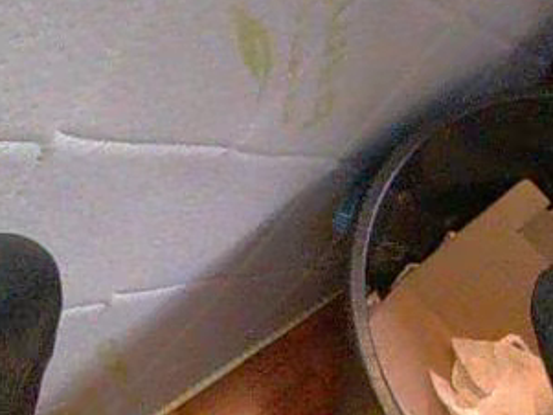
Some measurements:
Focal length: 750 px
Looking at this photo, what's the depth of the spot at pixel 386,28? 324 mm.
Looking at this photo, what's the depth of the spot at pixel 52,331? 98 mm.
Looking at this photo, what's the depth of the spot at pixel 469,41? 395 mm.
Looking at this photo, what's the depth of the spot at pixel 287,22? 269 mm.
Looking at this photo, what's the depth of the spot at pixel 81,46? 212 mm.
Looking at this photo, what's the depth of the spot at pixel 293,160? 368 mm.
